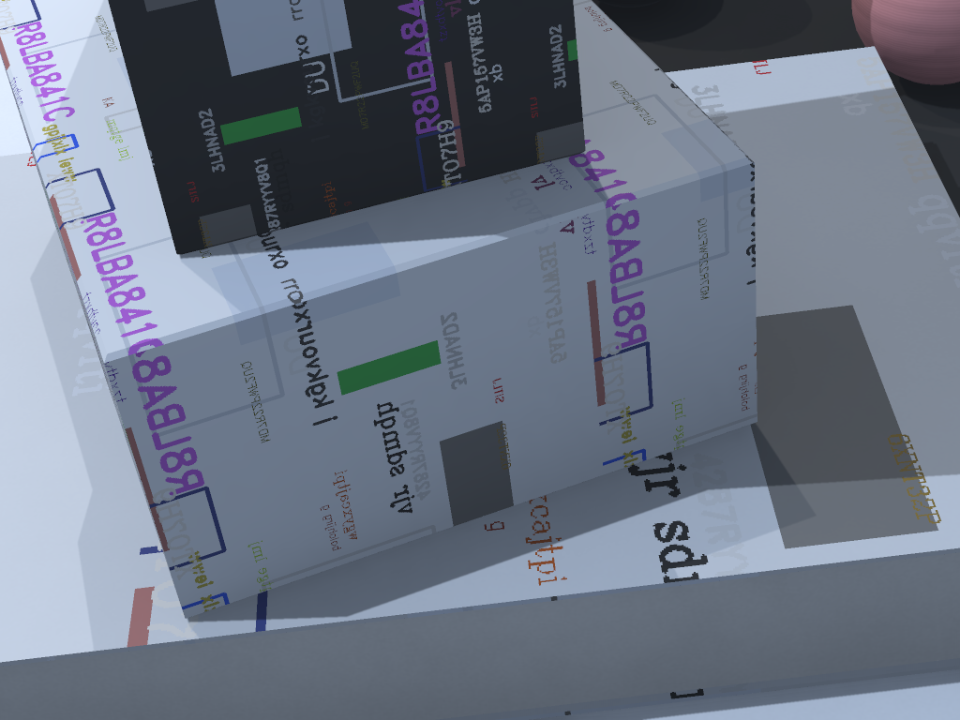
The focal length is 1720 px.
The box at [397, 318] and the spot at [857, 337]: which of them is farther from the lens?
spot at [857, 337]

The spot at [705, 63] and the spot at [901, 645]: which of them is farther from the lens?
spot at [705, 63]

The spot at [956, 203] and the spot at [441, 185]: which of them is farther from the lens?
spot at [956, 203]

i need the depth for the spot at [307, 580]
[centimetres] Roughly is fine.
28

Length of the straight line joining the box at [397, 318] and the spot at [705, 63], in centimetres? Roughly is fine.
22

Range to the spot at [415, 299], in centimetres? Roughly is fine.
26

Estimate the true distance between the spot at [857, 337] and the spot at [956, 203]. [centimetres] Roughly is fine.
9

